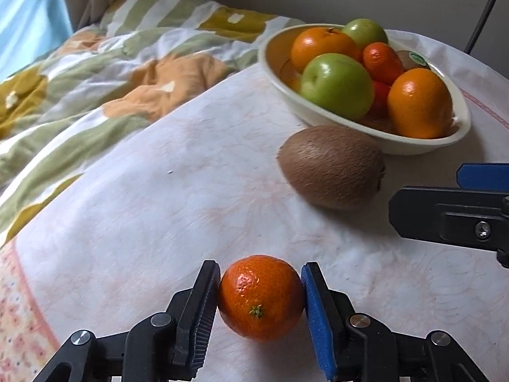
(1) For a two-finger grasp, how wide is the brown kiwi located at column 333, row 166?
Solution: 6.0 cm
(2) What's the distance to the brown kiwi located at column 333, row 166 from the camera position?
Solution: 13.7 cm
